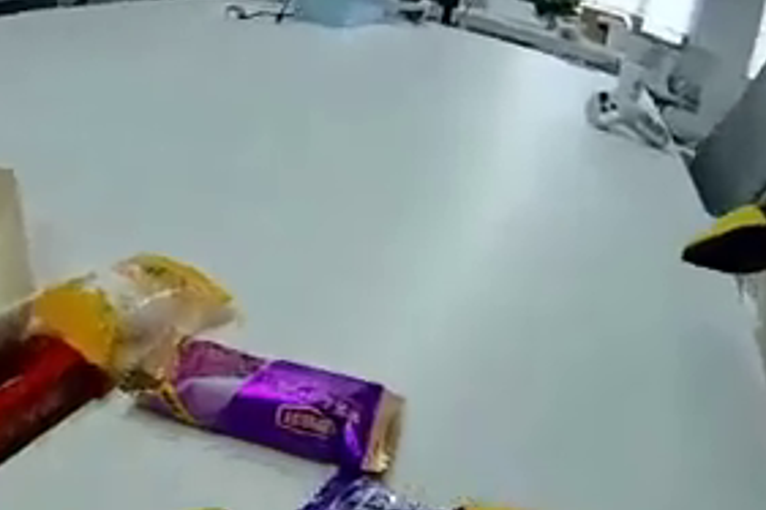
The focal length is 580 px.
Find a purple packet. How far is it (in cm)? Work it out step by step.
Location: (298, 407)
Edge pixels: (166, 375), (395, 435)
Size in pixels = √((395 − 166)² + (435 − 375)²) = 237 px
True size ≈ 7.6 cm
Distance from the camera = focal length × true size / size in pixels = 580 × 7.6 / 237 = 18.6 cm
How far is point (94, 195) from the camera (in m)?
0.306
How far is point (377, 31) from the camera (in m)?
1.228
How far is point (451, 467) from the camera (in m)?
0.180
